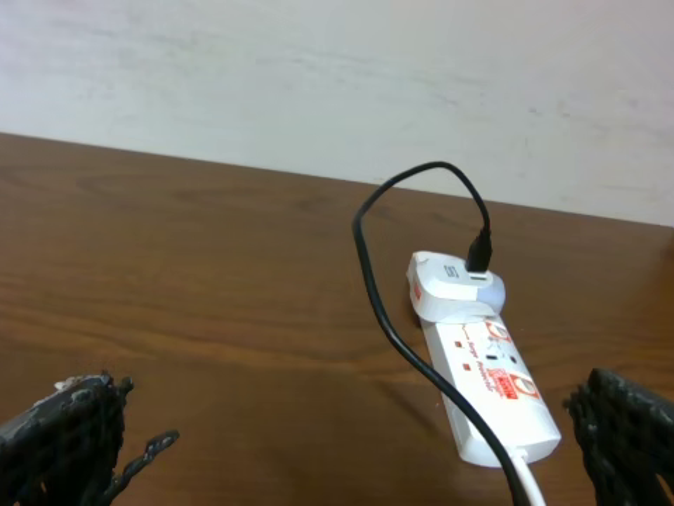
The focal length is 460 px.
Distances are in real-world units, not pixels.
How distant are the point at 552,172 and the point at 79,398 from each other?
2.166ft

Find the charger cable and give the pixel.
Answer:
(379, 304)

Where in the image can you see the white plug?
(459, 281)

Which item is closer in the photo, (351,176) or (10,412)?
(10,412)

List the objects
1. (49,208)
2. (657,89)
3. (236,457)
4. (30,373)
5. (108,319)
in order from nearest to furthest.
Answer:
1. (236,457)
2. (30,373)
3. (108,319)
4. (49,208)
5. (657,89)

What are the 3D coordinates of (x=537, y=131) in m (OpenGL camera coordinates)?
(0.265, 0.161, -0.596)

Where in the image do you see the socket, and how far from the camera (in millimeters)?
(486,357), 325 millimeters

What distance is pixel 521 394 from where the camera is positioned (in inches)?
11.80

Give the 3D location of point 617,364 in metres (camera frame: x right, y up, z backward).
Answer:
(0.239, -0.095, -0.384)

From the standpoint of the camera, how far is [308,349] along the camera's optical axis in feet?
1.106

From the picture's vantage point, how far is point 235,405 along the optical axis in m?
0.285

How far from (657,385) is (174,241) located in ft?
1.440

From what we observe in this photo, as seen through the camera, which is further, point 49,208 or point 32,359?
point 49,208

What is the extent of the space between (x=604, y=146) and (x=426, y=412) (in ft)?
1.633

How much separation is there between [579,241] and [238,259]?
42.8 centimetres

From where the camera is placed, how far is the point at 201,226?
0.462m

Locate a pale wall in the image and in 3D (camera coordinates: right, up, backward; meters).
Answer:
(316,70), at (-0.024, 0.220, -0.549)

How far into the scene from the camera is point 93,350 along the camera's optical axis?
306 mm

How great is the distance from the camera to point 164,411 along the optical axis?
0.902 ft

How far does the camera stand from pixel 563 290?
0.470 meters

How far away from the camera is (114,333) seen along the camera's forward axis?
321mm
